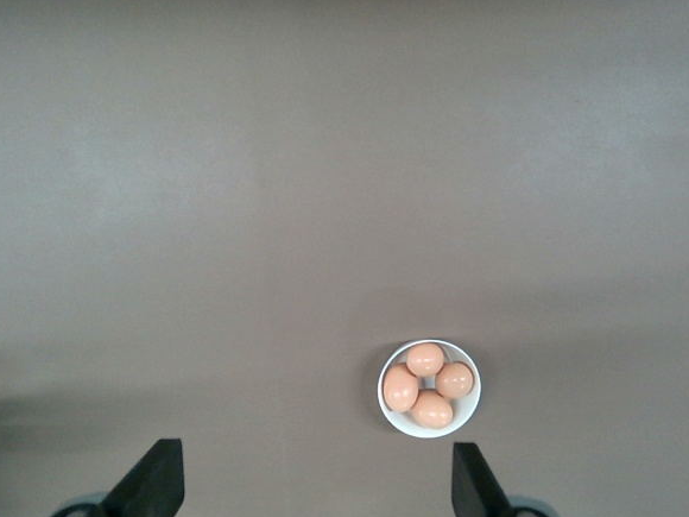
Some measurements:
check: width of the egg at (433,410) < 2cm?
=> no
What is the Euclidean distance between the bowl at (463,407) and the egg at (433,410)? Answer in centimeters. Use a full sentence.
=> The distance of the bowl at (463,407) from the egg at (433,410) is about 4.1cm.
